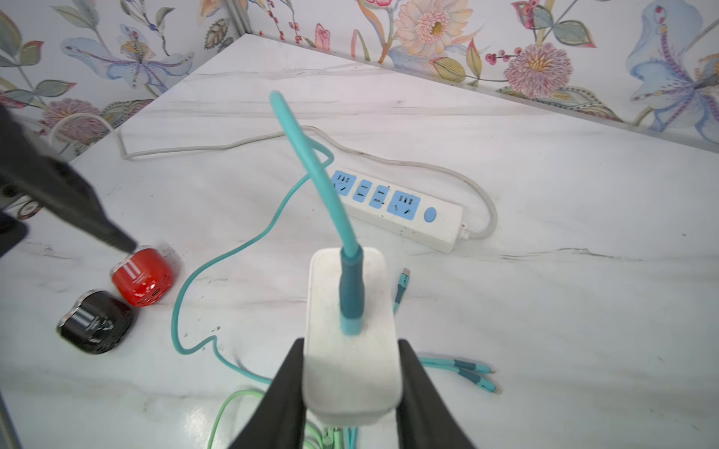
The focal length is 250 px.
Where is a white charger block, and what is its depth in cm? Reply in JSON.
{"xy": [350, 371], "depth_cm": 7.5}
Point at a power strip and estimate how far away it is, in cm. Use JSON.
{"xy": [425, 219], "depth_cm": 30.4}
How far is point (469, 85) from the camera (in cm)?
48.5
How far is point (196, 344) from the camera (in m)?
0.291
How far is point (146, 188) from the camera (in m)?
0.430
